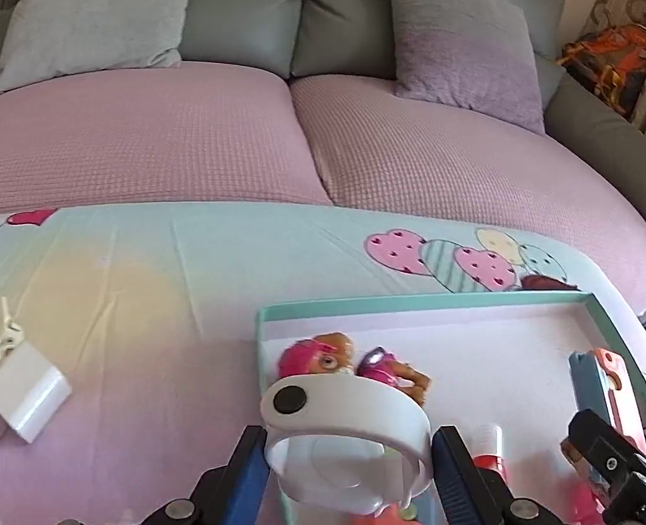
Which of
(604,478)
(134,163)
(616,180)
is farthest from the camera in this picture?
(616,180)

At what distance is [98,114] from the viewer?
442 millimetres

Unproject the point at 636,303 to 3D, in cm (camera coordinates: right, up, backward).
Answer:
(65.7, -5.3, -62.6)

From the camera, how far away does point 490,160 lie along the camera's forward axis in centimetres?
54.9

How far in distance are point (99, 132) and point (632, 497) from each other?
55.1 cm

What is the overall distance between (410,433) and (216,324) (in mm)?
166

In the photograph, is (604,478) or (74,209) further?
(74,209)

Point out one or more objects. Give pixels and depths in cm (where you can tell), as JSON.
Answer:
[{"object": "teal-rimmed tray", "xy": [597, 306], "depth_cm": 28.6}, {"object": "white charger", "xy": [26, 395], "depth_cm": 15.2}, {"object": "white ring-shaped band", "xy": [349, 439]}]

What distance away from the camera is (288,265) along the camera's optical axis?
28.6cm

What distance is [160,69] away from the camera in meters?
0.602

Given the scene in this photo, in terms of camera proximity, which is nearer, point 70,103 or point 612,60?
point 70,103

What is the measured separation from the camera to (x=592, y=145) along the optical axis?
82.3 centimetres

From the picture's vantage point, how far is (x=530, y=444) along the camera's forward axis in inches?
8.05

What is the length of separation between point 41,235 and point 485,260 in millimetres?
394

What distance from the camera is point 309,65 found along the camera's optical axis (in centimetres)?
81.8

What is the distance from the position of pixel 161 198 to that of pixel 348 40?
64.2 centimetres

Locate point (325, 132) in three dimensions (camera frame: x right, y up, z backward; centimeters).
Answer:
(0.1, 19.8, -56.9)

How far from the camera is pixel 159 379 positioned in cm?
20.0
